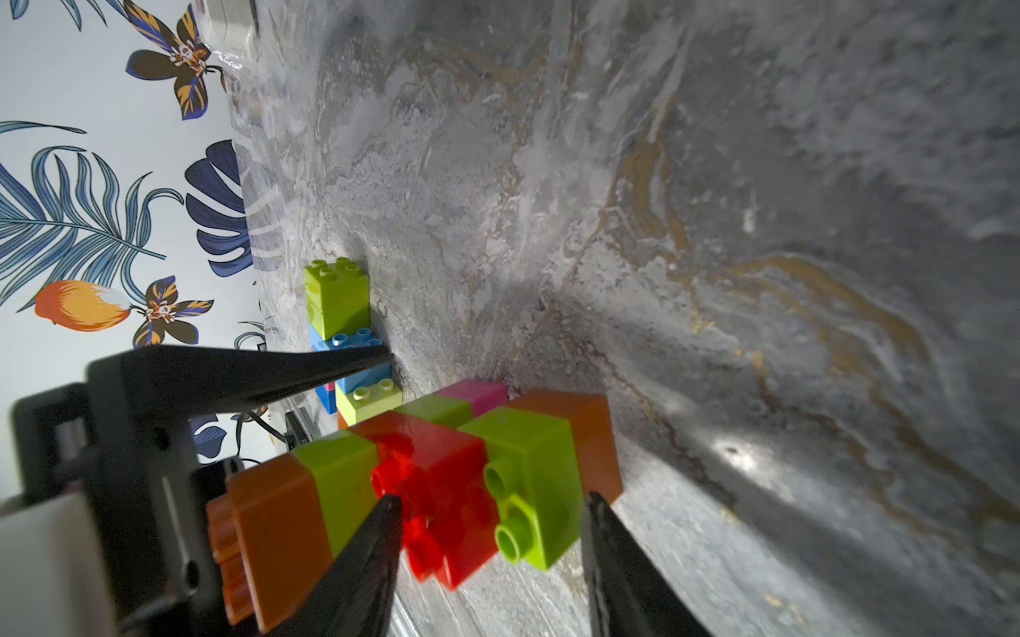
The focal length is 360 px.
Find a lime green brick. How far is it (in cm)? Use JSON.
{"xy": [533, 479], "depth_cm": 8.6}
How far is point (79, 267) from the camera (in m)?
0.497
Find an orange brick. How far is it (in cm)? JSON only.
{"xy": [274, 496], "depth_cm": 9.9}
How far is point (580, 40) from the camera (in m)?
0.094
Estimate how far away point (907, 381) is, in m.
0.062
